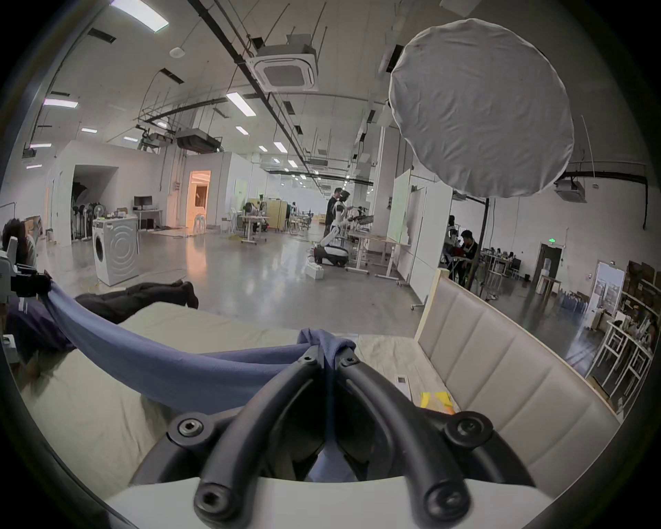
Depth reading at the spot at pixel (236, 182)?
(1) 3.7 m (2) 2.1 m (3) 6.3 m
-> 3
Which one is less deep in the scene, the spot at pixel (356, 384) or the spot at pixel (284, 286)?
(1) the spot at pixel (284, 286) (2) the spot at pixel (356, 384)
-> 2
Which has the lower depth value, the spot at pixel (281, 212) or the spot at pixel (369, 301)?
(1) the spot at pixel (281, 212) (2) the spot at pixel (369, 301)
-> 2
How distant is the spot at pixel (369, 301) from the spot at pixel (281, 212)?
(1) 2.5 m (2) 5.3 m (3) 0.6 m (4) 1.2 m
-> 2
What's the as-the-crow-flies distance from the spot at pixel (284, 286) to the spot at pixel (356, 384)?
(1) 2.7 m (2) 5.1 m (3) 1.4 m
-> 1
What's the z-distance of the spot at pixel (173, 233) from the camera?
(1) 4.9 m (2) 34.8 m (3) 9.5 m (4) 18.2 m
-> 1
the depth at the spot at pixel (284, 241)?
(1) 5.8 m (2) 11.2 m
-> 1
